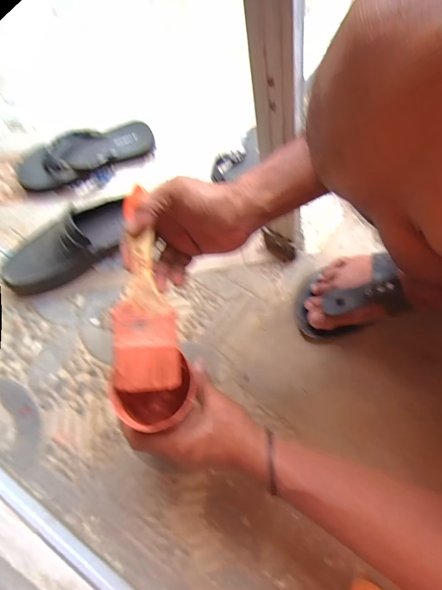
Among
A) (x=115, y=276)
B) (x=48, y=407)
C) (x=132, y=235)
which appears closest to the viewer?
(x=132, y=235)

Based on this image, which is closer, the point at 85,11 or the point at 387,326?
the point at 387,326

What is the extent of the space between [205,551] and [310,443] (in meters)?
0.189

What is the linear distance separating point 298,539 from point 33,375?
1.394ft

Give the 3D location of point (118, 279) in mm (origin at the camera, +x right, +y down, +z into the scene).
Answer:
(-167, -26, 541)

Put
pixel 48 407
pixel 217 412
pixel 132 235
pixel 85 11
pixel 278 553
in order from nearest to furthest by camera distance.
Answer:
pixel 132 235 < pixel 217 412 < pixel 278 553 < pixel 48 407 < pixel 85 11

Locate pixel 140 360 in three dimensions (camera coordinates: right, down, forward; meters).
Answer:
(-0.080, 0.065, 0.330)

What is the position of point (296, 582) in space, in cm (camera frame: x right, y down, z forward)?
(9.2, 34.9, 40.1)

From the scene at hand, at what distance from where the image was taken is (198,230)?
1.111ft

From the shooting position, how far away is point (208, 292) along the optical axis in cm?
53.6

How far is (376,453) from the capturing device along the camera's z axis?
451 mm

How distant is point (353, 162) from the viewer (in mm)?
164

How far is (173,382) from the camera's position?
1.112ft

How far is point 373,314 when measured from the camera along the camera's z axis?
0.481 m

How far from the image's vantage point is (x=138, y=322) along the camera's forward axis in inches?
12.95

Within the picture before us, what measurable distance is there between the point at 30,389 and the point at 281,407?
36.2 cm

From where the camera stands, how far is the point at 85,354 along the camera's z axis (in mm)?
498

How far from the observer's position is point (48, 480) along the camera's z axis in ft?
1.427

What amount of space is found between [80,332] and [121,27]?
1.018 meters

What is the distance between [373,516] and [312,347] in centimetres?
26.8

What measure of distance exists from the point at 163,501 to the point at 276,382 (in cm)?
21.7

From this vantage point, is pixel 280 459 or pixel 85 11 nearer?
pixel 280 459

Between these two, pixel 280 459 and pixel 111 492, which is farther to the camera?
pixel 111 492
